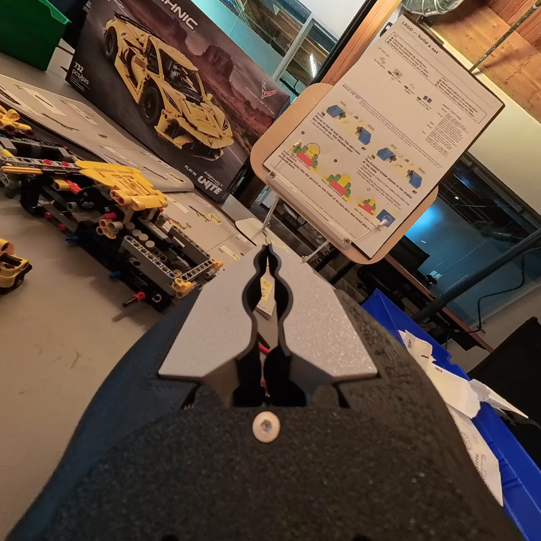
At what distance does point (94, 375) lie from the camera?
0.146 meters

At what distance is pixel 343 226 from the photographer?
44.4 cm

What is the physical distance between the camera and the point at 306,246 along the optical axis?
3.872 meters

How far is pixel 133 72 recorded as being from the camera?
1.473ft

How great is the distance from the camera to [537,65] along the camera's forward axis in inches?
102.25

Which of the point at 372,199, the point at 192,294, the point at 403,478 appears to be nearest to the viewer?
the point at 403,478

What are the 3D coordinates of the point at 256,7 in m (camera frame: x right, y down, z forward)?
(-0.214, -3.947, 3.409)

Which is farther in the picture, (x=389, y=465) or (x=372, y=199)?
(x=372, y=199)

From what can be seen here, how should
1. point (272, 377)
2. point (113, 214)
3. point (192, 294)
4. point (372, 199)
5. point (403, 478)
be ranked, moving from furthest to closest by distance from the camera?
1. point (372, 199)
2. point (272, 377)
3. point (113, 214)
4. point (192, 294)
5. point (403, 478)

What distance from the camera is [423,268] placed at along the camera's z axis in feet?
12.418

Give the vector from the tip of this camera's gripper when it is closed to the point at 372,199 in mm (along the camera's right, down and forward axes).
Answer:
(203, -126, 297)

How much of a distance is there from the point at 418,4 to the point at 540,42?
64.42 inches

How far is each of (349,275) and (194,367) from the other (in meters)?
3.699

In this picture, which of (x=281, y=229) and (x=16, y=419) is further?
(x=281, y=229)

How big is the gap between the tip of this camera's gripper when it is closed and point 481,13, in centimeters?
451.7

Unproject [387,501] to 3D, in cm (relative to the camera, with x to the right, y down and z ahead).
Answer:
(2.1, 4.1, 4.0)

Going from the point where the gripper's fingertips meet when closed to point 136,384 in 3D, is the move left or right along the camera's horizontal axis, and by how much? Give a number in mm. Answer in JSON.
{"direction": "left", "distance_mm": 36}

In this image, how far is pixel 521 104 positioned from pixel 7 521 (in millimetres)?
4590

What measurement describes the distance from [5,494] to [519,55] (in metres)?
4.673

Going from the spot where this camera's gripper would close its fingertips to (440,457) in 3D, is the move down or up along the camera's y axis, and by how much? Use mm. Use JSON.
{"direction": "down", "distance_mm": 55}

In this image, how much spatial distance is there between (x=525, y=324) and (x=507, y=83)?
138.86 inches

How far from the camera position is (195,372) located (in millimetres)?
65

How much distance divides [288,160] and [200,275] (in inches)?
12.83

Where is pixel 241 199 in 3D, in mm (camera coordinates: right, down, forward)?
(-292, -706, 2253)

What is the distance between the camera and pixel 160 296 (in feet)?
0.673

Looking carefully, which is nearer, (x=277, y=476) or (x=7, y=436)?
(x=277, y=476)

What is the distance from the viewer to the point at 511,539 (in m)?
0.039
